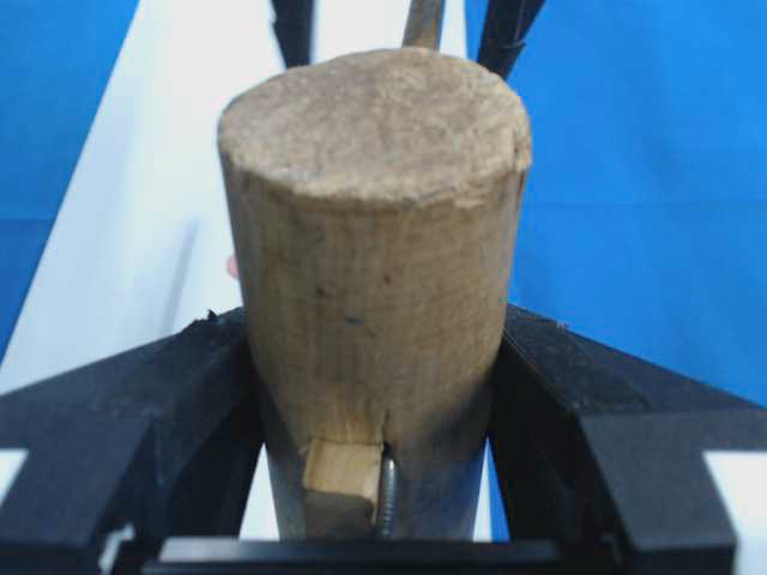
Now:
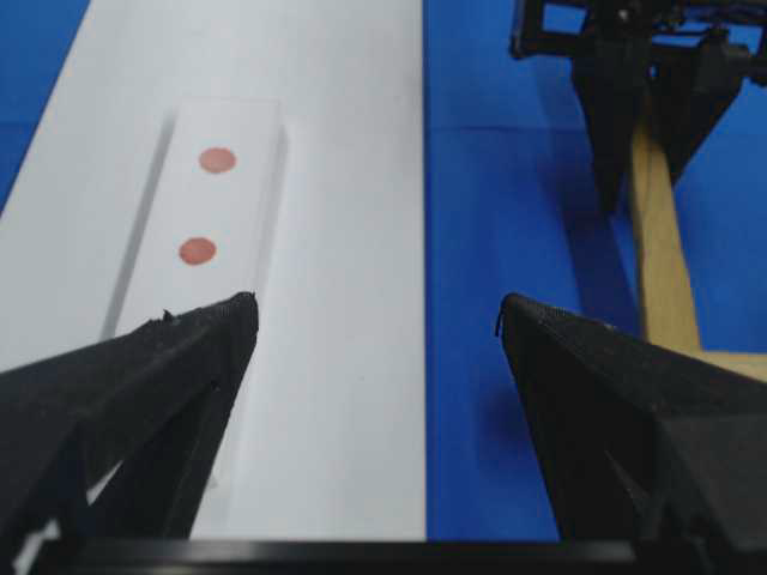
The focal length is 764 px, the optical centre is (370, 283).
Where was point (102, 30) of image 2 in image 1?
[122, 117]
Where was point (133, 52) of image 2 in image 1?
[155, 140]
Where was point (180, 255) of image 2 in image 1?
hidden
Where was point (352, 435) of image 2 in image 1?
out of view
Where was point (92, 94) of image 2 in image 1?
[112, 191]
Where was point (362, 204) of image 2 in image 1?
hidden
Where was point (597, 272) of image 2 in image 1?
hidden
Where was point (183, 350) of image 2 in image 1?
on the gripper
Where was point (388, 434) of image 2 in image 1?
out of view
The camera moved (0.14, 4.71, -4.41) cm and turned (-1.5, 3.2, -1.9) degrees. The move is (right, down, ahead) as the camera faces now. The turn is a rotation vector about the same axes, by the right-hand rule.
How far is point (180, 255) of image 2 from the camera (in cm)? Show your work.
Match in image 1: hidden, so can't triangulate
Estimated depth ≈ 36.7 cm
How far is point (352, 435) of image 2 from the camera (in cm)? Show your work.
Match in image 1: out of view, so can't triangulate
Estimated depth ≈ 33.4 cm
